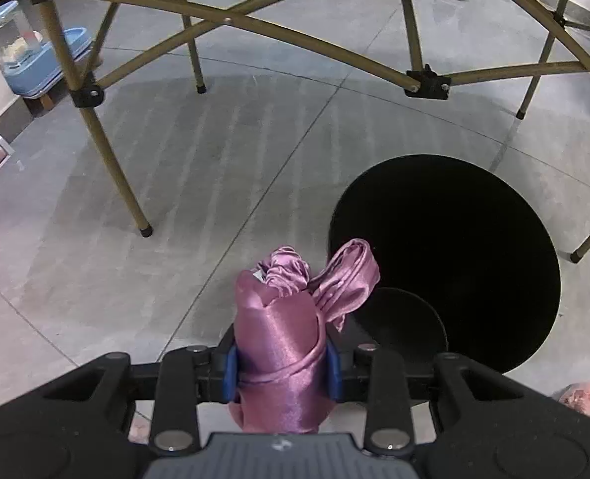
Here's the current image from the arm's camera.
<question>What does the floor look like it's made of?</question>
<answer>Large grey tiles</answer>
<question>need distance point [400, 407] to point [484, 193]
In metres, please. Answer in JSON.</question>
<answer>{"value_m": 0.337}</answer>
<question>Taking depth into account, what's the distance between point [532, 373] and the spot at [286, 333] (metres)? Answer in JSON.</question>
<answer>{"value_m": 0.561}</answer>
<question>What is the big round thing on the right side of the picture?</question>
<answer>A black open container, like a bucket or bin</answer>
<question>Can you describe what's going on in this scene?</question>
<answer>A black gripper is holding a shiny pinkish-purple bundle of fabric above a grey tiled floor. Next to it is a round black container, and the thin tan legs of a folding frame stand behind. Some blue and clear plastic items are partly visible off to one side.</answer>
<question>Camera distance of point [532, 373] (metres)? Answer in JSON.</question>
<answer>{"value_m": 0.477}</answer>
